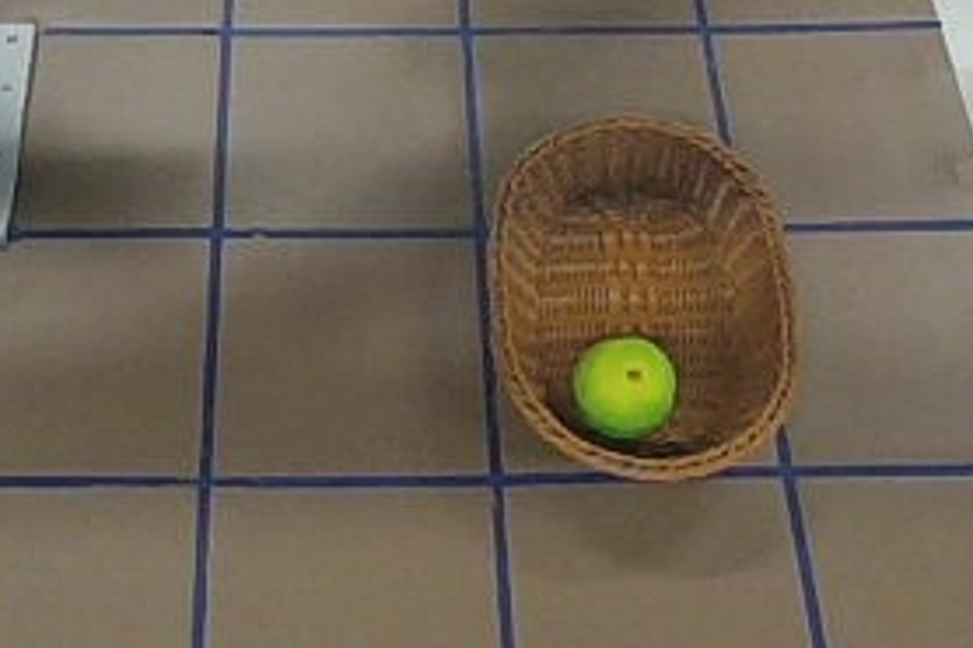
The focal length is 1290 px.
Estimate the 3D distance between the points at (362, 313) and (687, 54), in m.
0.435
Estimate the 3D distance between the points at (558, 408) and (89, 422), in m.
0.391
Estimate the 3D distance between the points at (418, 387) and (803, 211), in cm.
40.0
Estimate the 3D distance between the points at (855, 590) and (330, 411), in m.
0.440
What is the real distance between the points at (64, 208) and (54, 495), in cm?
28.2
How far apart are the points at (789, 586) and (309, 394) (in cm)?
41.4
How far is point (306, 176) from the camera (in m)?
1.214
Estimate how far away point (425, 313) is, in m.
1.141
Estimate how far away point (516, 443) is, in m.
1.076
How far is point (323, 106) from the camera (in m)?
1.255
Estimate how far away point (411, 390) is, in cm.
110.4
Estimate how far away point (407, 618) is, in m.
1.005
